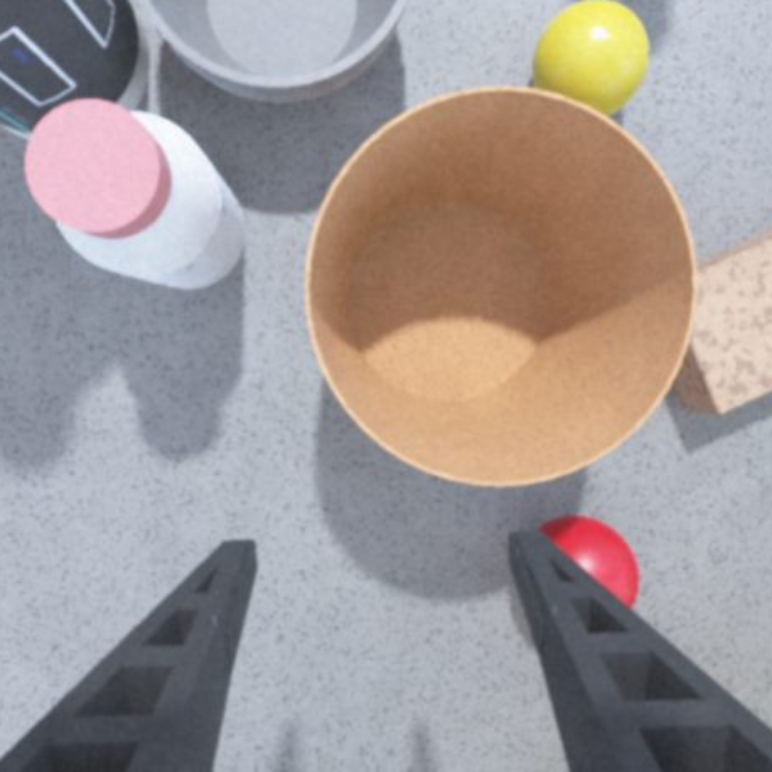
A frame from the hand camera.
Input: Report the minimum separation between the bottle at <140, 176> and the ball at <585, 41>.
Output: 4.6in
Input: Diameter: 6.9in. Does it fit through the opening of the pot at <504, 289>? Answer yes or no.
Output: No
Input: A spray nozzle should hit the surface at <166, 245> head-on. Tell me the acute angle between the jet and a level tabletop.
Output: 24 degrees
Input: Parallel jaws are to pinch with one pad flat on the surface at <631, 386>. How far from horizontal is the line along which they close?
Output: 4 degrees
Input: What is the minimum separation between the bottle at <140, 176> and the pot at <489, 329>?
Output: 1.2in
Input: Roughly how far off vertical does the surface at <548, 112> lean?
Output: 2 degrees
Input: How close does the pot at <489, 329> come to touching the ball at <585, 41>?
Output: 1.3in
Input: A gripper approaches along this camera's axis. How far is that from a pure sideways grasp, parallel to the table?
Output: 83 degrees
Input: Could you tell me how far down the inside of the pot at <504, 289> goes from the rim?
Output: 3.3in
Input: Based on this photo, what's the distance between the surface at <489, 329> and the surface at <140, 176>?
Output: 5.8in
